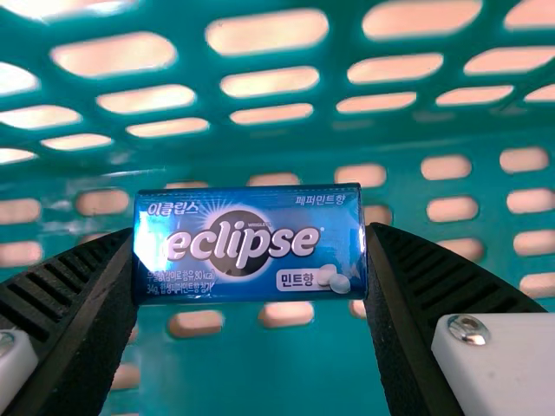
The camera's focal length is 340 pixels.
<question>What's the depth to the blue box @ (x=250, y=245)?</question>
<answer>0.104 m</answer>
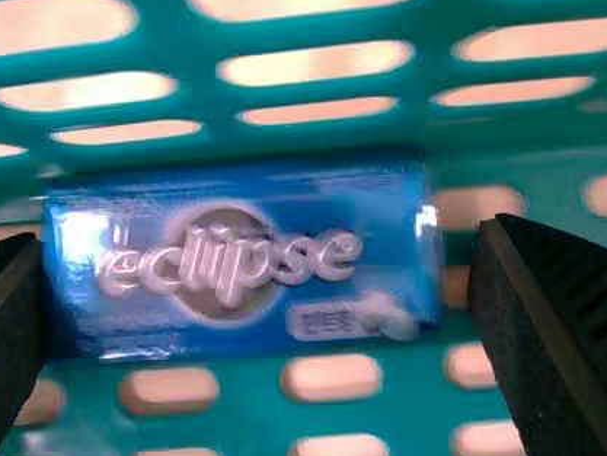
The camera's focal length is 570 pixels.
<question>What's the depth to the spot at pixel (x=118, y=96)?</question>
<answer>0.084 m</answer>
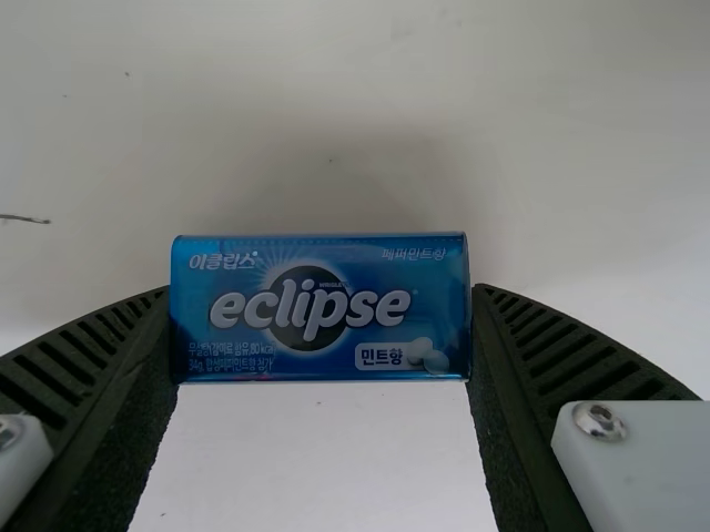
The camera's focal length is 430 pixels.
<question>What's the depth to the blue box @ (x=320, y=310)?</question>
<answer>0.104 m</answer>
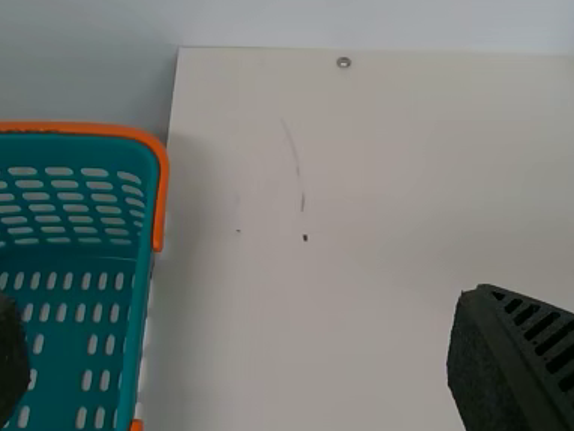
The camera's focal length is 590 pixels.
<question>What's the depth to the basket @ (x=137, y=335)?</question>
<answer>0.391 m</answer>
